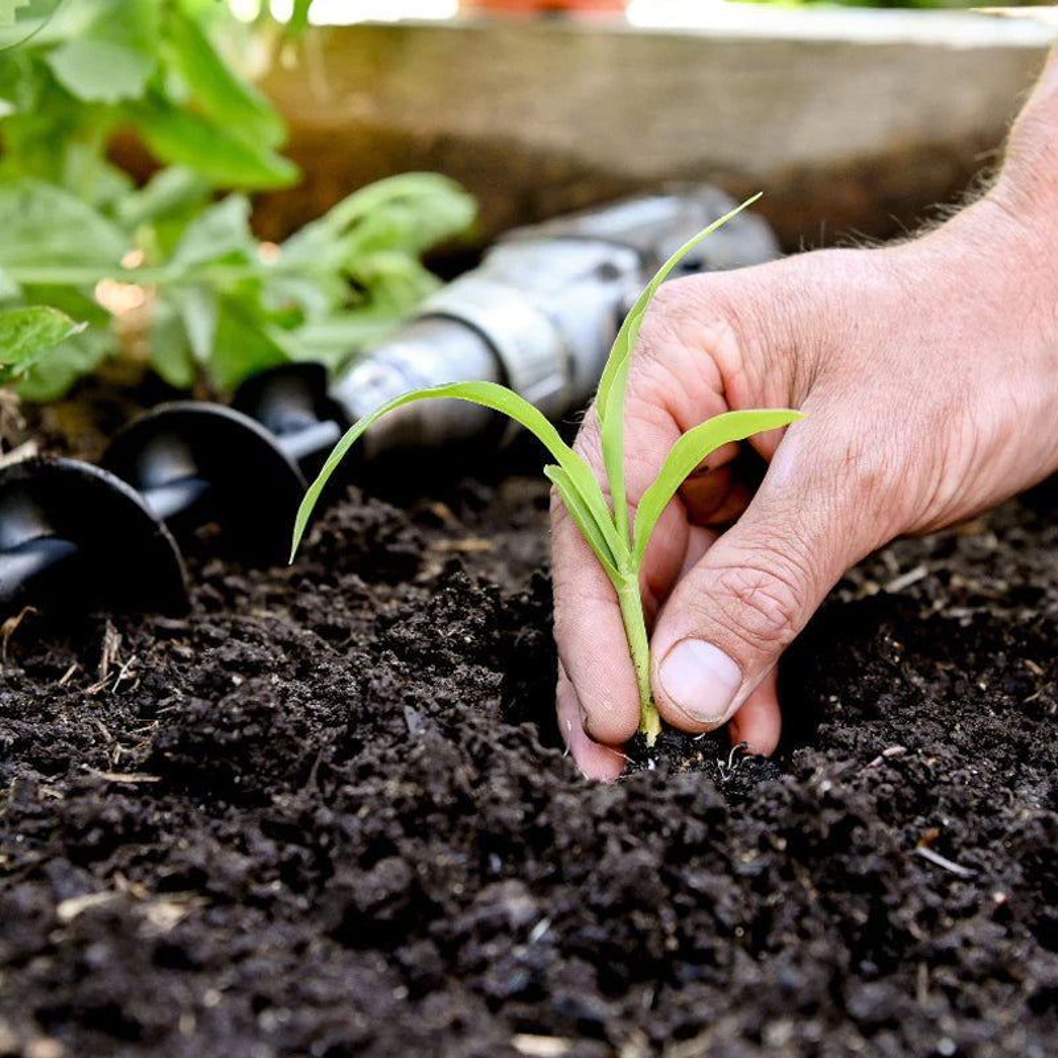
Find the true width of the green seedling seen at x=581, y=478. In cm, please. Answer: 11.5 cm
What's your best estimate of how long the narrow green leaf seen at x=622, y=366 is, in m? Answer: 0.079 m
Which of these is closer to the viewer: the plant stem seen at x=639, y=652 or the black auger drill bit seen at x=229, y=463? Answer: The plant stem
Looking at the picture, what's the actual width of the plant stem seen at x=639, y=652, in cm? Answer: 0.5 cm
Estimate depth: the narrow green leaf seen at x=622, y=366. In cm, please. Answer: 37.6 cm
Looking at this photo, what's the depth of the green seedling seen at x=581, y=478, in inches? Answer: 15.2 in
